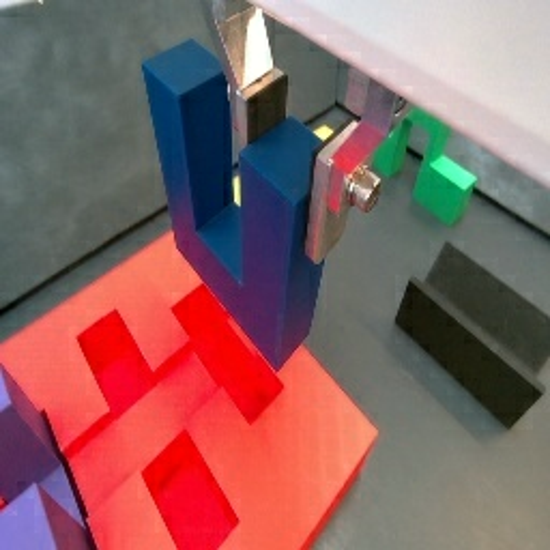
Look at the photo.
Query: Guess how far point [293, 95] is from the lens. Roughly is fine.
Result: 533 mm
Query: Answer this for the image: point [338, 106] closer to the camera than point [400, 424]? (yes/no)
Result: no
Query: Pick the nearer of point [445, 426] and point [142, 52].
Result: point [445, 426]
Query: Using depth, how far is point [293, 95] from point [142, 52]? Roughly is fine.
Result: 229 mm
